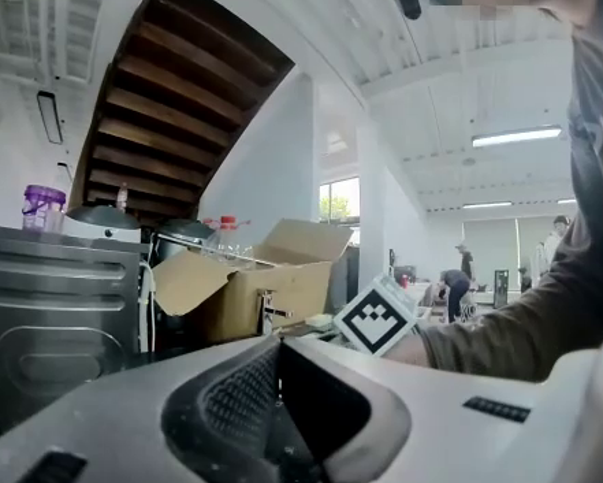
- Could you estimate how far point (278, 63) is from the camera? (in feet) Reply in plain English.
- The camera is 4.7 feet from point (278, 63).
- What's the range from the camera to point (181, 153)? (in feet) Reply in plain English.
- Estimated at 5.6 feet.
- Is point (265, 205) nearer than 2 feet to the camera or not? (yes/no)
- no
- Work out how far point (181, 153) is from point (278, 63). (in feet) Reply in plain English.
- The distance is about 4.0 feet.
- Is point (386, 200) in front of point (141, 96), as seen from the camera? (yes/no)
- no
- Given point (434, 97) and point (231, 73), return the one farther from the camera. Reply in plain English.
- The more distant is point (434, 97).
